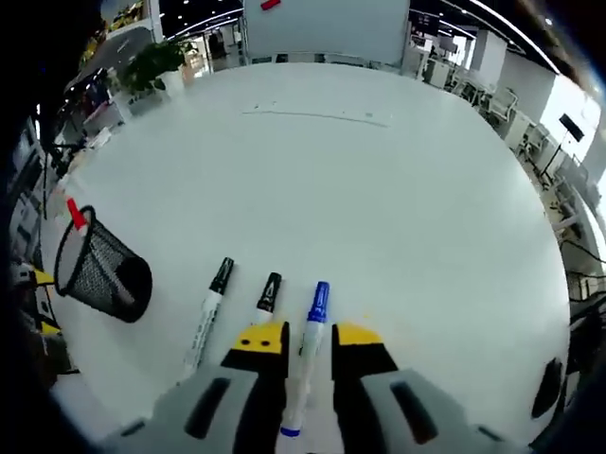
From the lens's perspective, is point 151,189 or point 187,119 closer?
point 151,189

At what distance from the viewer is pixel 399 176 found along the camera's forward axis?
0.231 meters

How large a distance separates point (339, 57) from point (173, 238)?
2.416m

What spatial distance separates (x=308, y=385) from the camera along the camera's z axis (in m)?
0.112

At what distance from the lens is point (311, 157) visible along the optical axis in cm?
24.7

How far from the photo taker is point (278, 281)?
0.152 metres

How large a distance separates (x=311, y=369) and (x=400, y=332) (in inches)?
2.97

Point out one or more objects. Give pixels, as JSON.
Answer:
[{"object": "leafy green potted plant", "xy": [156, 61]}, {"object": "stand", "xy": [571, 128]}]

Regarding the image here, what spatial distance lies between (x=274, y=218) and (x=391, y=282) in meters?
0.126

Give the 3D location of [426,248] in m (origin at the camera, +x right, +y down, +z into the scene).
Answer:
(0.113, 0.021, 0.176)

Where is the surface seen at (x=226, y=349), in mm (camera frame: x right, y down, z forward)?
(-69, 97, 126)

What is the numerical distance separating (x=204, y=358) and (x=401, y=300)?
0.569 feet

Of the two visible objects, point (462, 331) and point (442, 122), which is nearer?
point (462, 331)

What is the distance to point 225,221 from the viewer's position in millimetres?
193

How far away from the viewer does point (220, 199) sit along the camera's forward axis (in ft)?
0.688

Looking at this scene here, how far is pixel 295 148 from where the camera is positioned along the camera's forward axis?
0.848 feet

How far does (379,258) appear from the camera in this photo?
0.563 feet
